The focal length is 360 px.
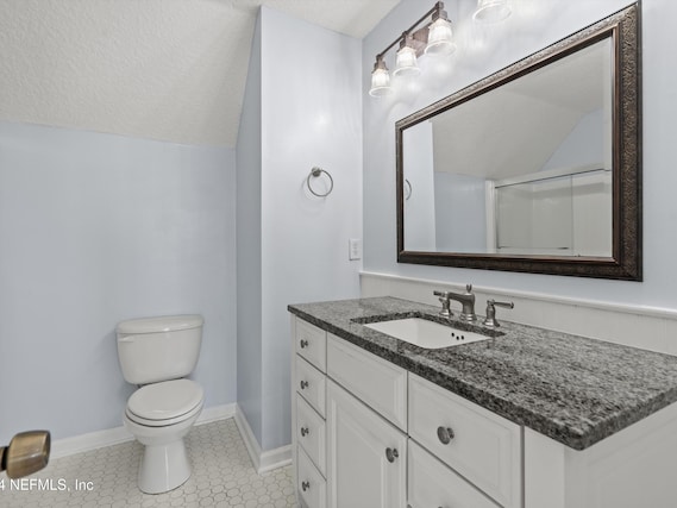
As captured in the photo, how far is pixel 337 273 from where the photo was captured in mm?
2092

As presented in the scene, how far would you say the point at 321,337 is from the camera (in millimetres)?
1357

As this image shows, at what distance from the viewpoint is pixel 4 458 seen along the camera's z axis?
15.5 inches

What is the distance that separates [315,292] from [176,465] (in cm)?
110

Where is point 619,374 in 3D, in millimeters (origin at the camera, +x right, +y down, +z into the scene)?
(621, 266, 780)

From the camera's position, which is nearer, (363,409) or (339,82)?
(363,409)

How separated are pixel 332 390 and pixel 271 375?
752 mm

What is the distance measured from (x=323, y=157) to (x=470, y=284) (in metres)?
1.12

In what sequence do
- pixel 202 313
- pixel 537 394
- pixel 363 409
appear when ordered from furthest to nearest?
pixel 202 313 → pixel 363 409 → pixel 537 394

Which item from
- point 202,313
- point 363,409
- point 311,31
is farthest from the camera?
point 202,313

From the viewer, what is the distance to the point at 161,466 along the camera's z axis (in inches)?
68.7

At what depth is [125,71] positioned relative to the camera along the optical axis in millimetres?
1928

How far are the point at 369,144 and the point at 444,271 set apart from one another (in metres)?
0.93

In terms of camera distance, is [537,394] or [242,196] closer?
[537,394]

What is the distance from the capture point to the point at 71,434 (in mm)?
2083

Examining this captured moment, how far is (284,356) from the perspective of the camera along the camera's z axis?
195 cm

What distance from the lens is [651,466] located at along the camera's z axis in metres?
0.73

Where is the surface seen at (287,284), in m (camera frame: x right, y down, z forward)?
(-0.28, 0.17, 1.94)

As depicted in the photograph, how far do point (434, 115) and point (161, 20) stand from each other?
1444 millimetres

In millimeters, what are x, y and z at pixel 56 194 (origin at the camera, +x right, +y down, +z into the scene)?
(-1593, -336, 2031)

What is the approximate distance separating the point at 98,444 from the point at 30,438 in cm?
222

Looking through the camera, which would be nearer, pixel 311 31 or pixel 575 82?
pixel 575 82

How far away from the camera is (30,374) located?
2001 mm
